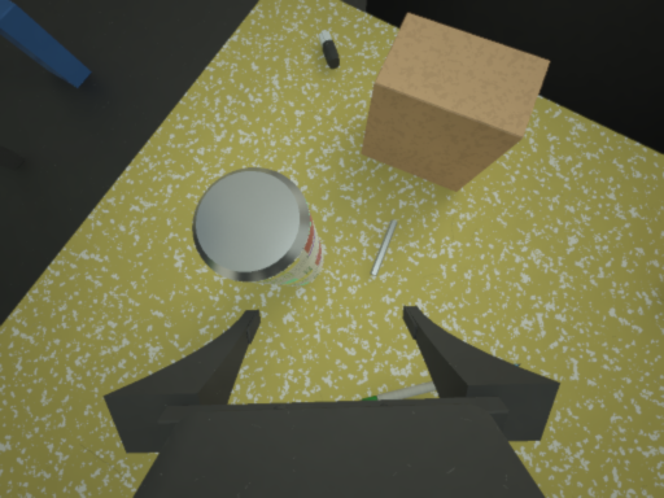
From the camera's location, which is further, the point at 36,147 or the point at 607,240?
the point at 36,147

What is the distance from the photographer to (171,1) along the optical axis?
1.28 meters

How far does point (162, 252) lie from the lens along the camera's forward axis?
240mm

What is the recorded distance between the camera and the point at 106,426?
214mm

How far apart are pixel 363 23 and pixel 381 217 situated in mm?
233

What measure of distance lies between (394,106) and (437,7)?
49.8cm

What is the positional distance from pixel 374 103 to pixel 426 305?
17.8 centimetres

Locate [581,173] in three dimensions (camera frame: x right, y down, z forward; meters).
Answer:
(0.254, -0.077, 0.246)

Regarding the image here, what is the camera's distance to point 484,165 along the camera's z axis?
0.19 m

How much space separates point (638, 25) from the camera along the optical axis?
0.36m

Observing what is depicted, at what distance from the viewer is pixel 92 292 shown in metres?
0.23

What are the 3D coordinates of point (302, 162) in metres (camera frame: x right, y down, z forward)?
(-0.031, -0.090, 0.253)

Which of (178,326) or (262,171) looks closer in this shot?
(262,171)

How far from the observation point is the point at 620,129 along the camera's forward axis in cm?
48.4

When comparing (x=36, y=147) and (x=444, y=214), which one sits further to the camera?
(x=36, y=147)

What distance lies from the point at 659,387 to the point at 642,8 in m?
0.51

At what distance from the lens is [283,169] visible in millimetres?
252
